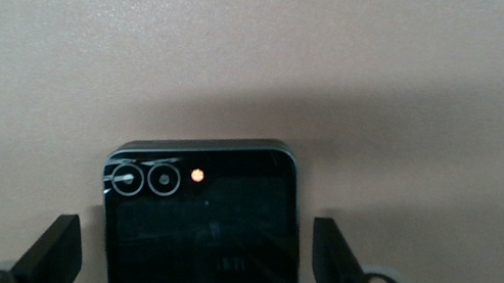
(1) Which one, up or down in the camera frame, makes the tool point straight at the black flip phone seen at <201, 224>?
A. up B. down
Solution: A
